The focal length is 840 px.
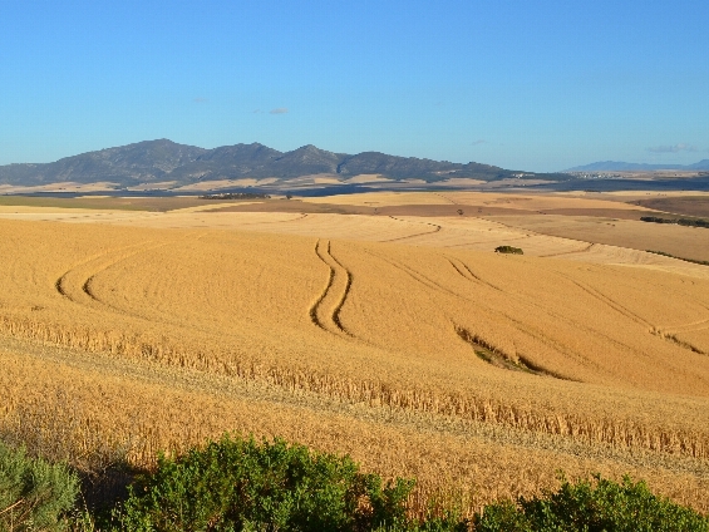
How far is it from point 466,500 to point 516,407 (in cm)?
960

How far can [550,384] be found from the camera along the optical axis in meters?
25.9

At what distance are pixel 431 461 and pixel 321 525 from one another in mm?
5385

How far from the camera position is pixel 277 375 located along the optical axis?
2300cm

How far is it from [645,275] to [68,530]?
53.6 m

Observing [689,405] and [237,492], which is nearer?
[237,492]

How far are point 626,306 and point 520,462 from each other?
3307 cm

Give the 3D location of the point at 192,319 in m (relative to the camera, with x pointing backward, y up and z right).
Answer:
(-33.66, -2.17, -6.57)

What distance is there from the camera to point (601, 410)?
20.3 m

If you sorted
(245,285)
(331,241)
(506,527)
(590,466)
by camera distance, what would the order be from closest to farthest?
(506,527)
(590,466)
(245,285)
(331,241)

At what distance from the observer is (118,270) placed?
42.8 m

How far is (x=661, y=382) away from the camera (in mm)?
32296

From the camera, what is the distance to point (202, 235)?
57723mm

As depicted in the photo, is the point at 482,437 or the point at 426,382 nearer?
the point at 482,437

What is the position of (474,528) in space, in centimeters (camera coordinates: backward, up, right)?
(-827, -259, 118)

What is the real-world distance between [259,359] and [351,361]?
2812 mm

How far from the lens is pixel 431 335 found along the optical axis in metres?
34.9

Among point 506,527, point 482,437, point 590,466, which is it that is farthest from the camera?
point 482,437

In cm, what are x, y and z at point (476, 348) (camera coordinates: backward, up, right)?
(-3457, -339, 500)

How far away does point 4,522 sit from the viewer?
27.3 feet

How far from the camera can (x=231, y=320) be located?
34465 millimetres

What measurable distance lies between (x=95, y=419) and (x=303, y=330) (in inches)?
767

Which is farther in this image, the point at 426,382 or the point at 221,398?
the point at 426,382
